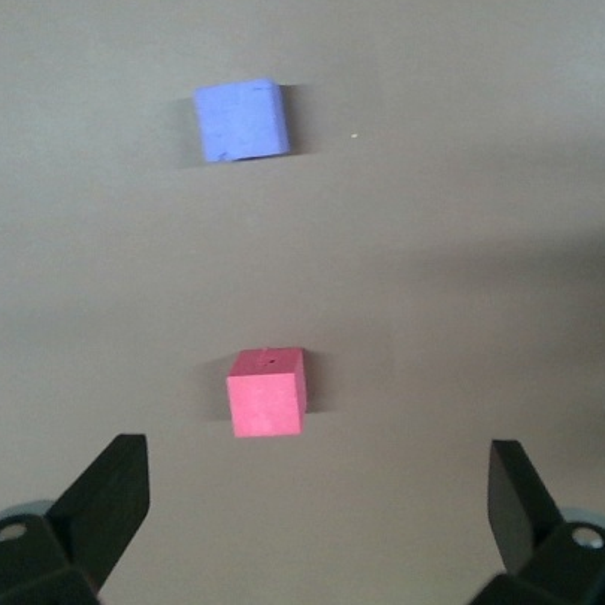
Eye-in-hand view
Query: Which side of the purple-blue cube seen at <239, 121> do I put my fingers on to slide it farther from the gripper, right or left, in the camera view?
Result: Right.
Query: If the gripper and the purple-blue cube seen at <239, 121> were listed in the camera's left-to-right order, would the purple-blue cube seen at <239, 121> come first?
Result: Yes.
